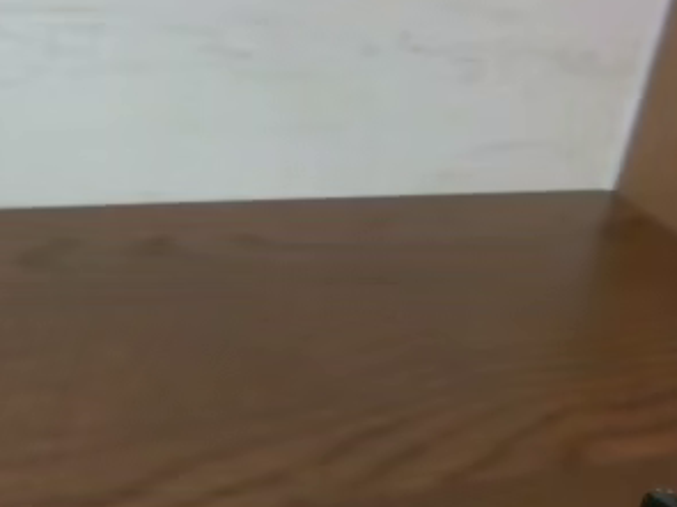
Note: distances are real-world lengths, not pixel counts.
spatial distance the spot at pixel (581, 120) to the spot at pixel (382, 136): 20 centimeters
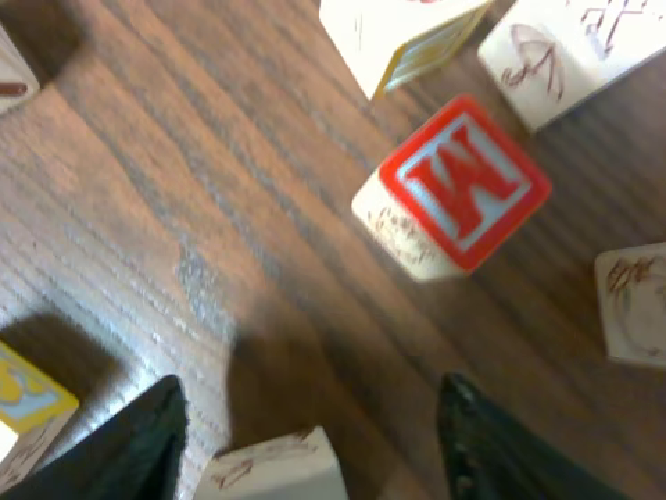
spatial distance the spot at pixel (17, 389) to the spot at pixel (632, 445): 16 centimeters
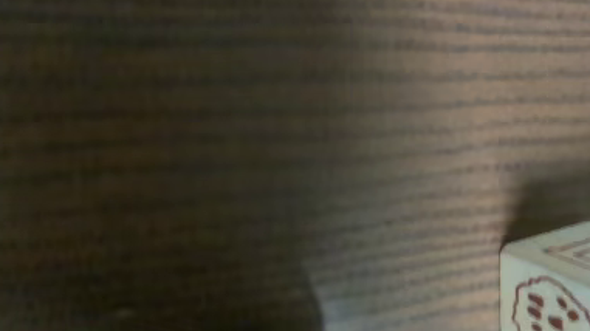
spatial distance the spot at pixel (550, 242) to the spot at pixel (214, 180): 7 centimeters
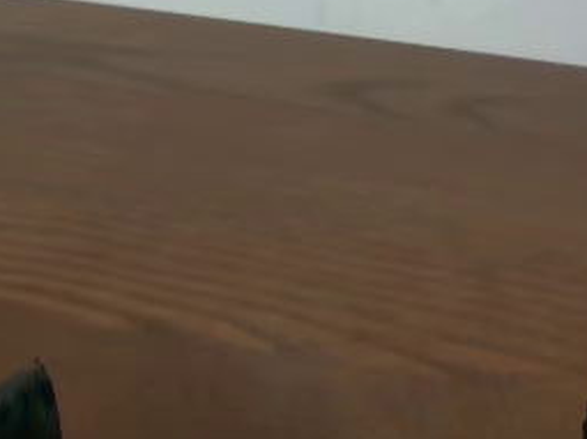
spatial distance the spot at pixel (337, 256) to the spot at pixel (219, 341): 8 centimeters
